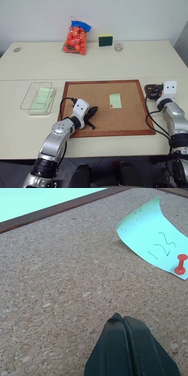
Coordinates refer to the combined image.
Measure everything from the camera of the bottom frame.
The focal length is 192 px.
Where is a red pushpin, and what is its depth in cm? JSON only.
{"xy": [180, 265], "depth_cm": 13.4}
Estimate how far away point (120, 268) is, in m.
0.14
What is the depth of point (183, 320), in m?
0.11
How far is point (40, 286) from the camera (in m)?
0.13
